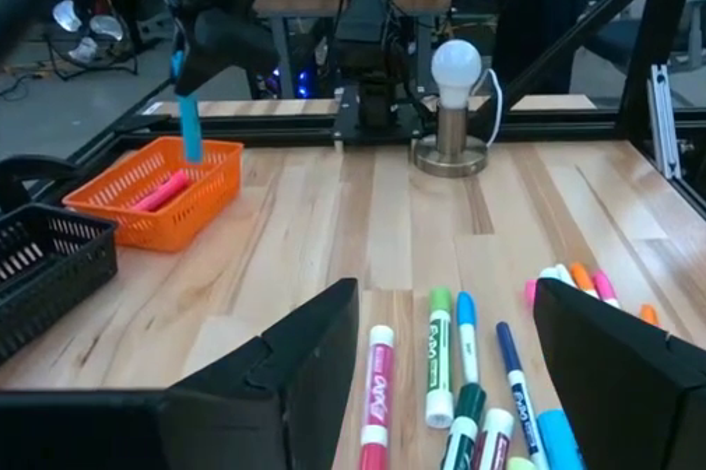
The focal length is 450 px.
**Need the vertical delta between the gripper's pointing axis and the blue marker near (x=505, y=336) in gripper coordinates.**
Go 14.6 cm down.

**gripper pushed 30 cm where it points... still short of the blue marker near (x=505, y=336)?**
no

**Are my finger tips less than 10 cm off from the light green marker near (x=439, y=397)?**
no

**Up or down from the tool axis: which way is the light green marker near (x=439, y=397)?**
Move down.

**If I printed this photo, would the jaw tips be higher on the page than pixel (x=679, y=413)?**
Yes.

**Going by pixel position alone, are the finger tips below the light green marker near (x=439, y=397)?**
No.

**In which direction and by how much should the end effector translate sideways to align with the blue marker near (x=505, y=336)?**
That's 6.3 cm right.

